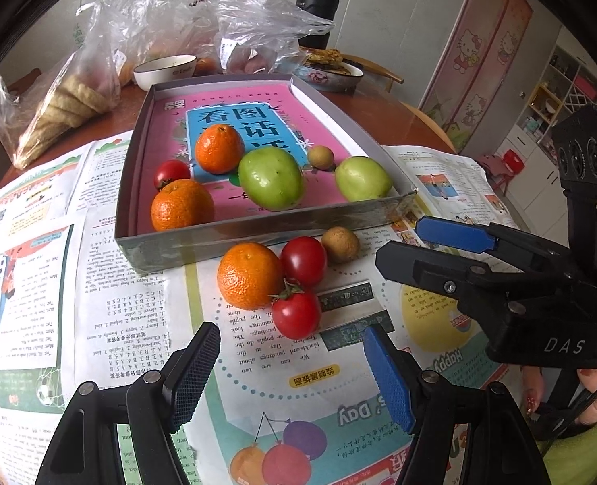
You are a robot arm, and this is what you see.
<question>Is it the case that the point at (178, 339) is closer to the camera than the point at (164, 402)?</question>
<answer>No.</answer>
<question>Estimate the true distance between the point at (178, 339) and the point at (164, 402). Round it.</question>
<answer>About 0.07 m.</answer>
<question>Compared with the point at (85, 205), is the point at (309, 423) farther from the camera?</question>
<answer>No.</answer>
<question>How far does the point at (427, 333) sit from the point at (85, 205)? Round it.</question>
<answer>About 0.32 m.</answer>
<question>Which sits closer to the camera, the point at (427, 333) or the point at (146, 76), in this frame?</question>
<answer>The point at (427, 333).</answer>
